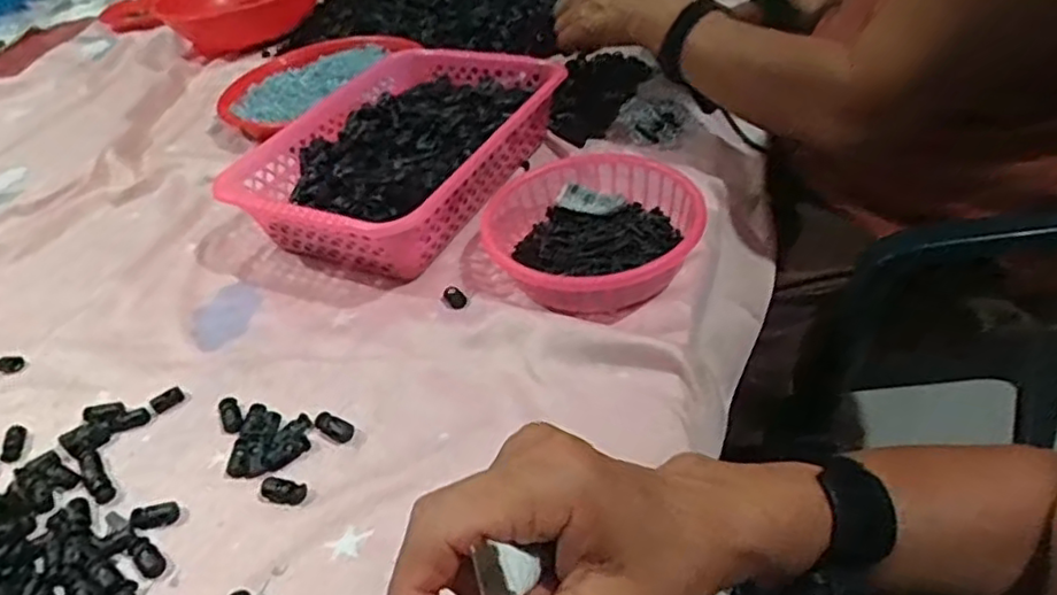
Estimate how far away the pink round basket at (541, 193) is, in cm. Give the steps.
Edges: (480, 229), (706, 229)
Actual span ≈ 18.3 cm
Apparent span = 706 - 480 = 226 px
Focal length ≈ 730 px
Depth = focal length · actual span / apparent span = 730 · 18.3 / 226 = 59.1 cm
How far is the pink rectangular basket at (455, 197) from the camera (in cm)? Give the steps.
Edges: (213, 192), (564, 68)
Actual span ≈ 36.2 cm
Apparent span = √((564 - 213)² + (192 - 68)²) = 372 px
Depth = focal length · actual span / apparent span = 730 · 36.2 / 372 = 71.0 cm
